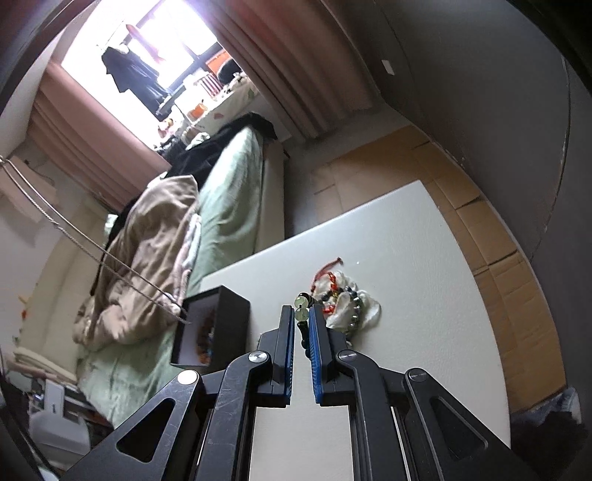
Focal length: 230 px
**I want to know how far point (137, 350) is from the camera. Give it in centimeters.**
46.9 centimeters

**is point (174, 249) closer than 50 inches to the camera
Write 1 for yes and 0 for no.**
1

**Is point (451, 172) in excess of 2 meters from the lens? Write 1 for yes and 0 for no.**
0

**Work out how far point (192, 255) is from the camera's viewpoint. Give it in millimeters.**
534 millimeters

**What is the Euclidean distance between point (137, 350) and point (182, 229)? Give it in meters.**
0.377 meters

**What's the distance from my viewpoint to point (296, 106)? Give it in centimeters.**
123.8 centimeters

